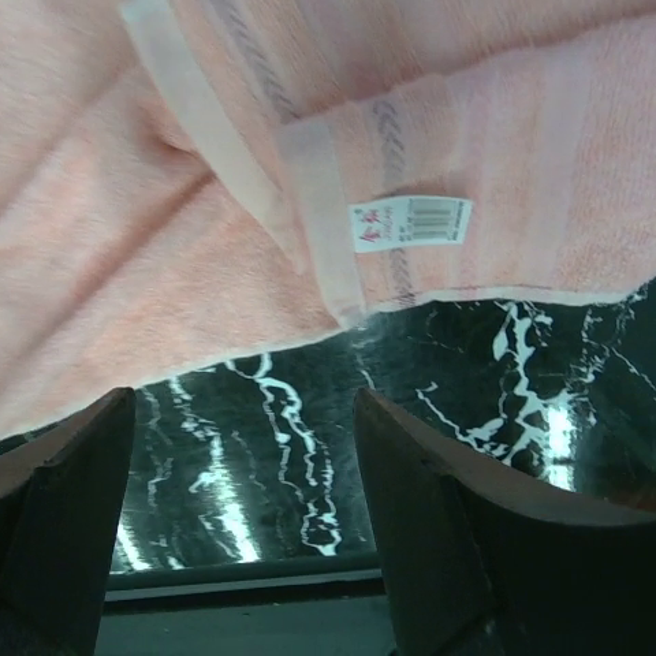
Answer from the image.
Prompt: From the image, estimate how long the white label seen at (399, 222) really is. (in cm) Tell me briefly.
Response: That's around 4.6 cm.

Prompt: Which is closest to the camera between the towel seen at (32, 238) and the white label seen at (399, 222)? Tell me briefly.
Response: the white label

